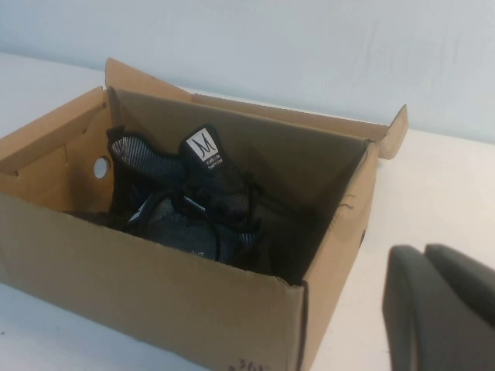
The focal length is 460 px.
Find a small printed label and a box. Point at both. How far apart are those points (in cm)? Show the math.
Small printed label: pixel (202, 142), depth ≈ 44.7 cm
Box: pixel (229, 318), depth ≈ 32.1 cm
Gap across the image ≈ 13.8 cm
Depth gap = 44.7 - 32.1 = 12.6 cm
Distance = √(gap across the image² + depth gap²) = √(13.8² + 12.6²) = 18.7 cm
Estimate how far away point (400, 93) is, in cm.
71.2
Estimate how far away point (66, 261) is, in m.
0.370
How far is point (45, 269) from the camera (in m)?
0.393
